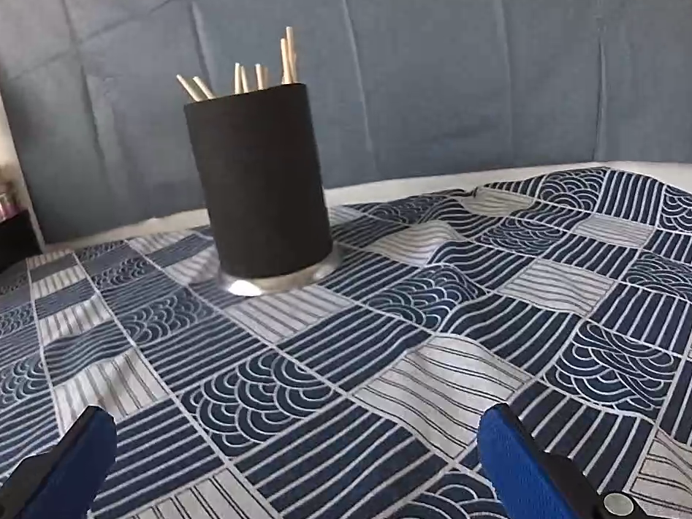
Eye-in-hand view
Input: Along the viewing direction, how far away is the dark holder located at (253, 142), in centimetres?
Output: About 33.3 cm.
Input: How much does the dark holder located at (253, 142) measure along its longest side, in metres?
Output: close to 0.162 m
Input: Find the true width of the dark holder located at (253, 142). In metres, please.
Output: I'd estimate 0.099 m.
